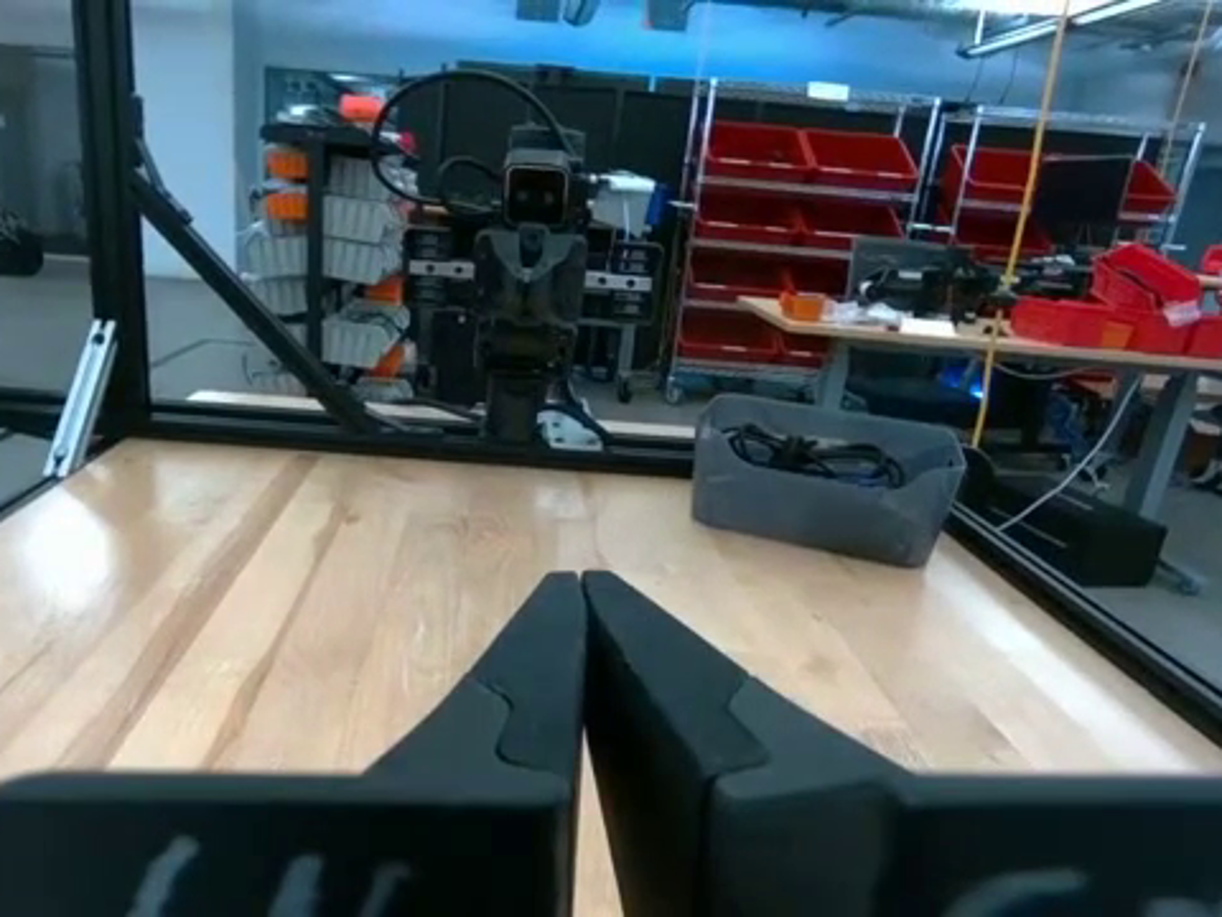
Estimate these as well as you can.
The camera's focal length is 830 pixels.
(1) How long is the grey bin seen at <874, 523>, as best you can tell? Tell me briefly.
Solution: close to 0.176 m
